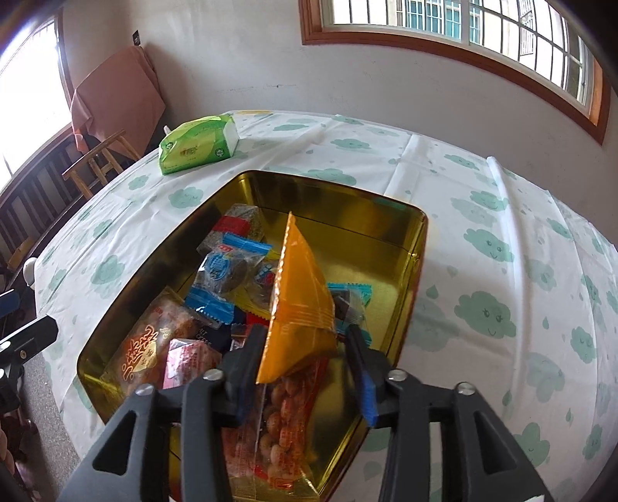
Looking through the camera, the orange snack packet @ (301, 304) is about 94 millimeters away.
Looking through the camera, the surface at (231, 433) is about 93 millimeters away.
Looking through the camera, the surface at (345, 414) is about 126 millimeters away.
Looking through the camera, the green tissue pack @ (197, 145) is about 318 millimeters away.
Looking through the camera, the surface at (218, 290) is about 141 millimeters away.
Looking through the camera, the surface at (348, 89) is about 894 millimeters away.
